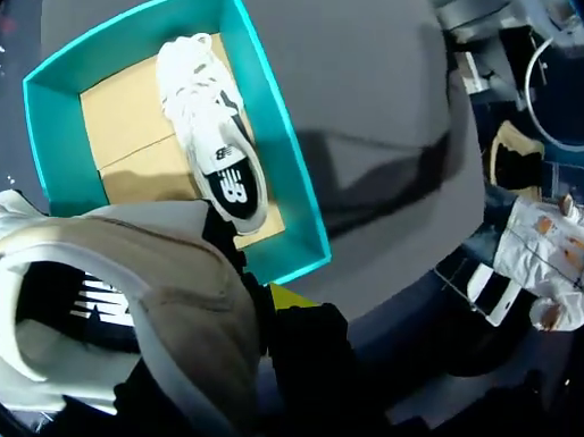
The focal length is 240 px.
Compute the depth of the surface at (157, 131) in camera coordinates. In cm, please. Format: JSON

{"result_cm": 30.7}

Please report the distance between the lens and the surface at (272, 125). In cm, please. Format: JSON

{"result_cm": 26.6}

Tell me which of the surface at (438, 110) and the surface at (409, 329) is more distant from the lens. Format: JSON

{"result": "surface at (409, 329)"}

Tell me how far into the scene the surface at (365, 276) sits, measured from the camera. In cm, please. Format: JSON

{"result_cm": 49.6}

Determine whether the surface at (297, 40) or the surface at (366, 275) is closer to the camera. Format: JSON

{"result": "surface at (297, 40)"}

